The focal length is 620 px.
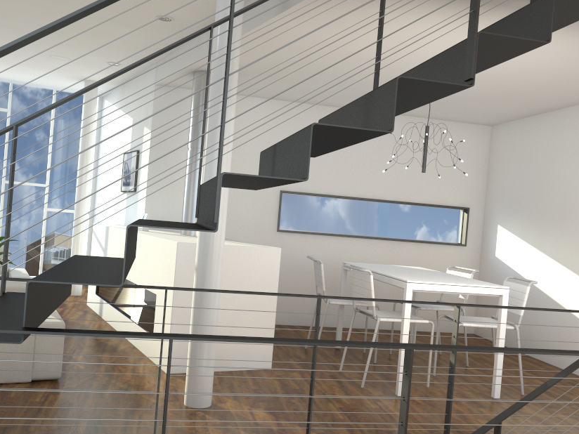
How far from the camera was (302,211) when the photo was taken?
20.5 feet

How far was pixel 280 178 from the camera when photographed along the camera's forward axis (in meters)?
1.77

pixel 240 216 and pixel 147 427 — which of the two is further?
pixel 240 216

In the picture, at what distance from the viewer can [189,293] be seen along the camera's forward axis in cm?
401

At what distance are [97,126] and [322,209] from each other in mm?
3415

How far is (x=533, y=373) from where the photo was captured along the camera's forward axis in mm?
4849

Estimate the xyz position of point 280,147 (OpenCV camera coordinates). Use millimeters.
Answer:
(-34, -249, 2246)

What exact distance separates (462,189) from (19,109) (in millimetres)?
5301

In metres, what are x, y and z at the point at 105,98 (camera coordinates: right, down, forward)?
(-2.32, -1.49, 7.86)

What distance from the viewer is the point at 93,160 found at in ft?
26.1

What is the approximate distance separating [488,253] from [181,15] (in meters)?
3.90

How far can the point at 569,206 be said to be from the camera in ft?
17.1

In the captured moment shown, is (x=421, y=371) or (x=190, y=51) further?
(x=190, y=51)

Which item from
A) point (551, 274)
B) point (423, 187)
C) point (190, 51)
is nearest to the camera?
point (190, 51)

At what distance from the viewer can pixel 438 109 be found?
234 inches

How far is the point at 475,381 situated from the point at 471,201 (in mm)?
2557

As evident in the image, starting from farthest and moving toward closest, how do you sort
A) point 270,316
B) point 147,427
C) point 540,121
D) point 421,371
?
point 540,121, point 421,371, point 270,316, point 147,427

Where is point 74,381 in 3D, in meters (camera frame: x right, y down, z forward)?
(-1.26, 0.96, 3.61)

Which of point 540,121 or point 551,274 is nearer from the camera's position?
point 551,274

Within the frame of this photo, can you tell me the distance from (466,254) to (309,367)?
9.17 feet

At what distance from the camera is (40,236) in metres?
7.74

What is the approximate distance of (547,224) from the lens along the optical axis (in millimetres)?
5489

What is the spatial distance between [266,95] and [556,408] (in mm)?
3644
